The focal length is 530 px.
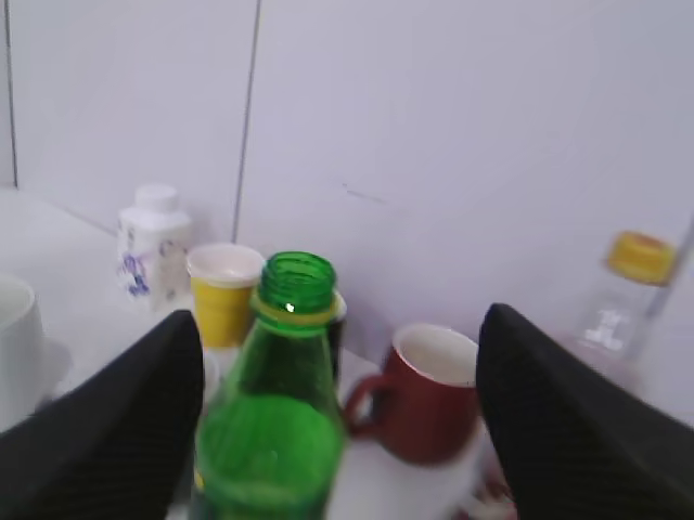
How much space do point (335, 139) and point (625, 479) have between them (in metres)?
0.478

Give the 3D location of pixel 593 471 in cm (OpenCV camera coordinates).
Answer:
(3.2, 3.1, 7.1)

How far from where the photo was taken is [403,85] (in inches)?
18.65

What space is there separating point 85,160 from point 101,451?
74.3cm

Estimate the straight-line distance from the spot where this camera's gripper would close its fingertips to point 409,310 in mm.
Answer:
406

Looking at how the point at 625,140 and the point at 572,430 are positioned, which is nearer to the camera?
the point at 572,430

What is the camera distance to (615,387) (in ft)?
0.280

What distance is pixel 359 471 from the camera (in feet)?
1.308

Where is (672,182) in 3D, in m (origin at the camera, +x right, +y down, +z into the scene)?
(0.234, -0.042, 0.388)

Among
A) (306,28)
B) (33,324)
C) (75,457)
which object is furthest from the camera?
(306,28)

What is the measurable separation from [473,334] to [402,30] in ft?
0.917

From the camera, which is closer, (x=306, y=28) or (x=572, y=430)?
(x=572, y=430)

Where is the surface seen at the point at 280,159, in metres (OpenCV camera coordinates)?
(-0.073, -0.085, 0.564)

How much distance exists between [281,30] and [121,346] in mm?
343

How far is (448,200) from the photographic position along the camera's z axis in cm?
46.9

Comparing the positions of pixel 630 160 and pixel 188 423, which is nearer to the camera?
pixel 188 423

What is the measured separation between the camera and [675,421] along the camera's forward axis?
2.97 inches

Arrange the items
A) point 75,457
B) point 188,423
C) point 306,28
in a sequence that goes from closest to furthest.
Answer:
point 75,457
point 188,423
point 306,28

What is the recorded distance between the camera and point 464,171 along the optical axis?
0.456 meters

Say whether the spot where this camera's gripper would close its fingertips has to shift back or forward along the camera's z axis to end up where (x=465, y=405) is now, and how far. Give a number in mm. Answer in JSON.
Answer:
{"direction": "forward", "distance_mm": 244}

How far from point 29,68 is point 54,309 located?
0.379 metres

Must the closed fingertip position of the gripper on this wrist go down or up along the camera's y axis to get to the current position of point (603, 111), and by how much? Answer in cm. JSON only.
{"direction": "up", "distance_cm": 12.2}

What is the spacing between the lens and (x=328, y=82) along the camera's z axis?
1.684ft

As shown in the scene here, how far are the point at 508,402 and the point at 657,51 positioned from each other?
14.46 inches

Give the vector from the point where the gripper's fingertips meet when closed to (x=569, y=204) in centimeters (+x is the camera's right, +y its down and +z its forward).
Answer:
(17.6, -5.4, 30.4)

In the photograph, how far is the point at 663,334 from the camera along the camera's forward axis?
422 millimetres

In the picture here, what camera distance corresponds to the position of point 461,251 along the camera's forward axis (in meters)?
0.475
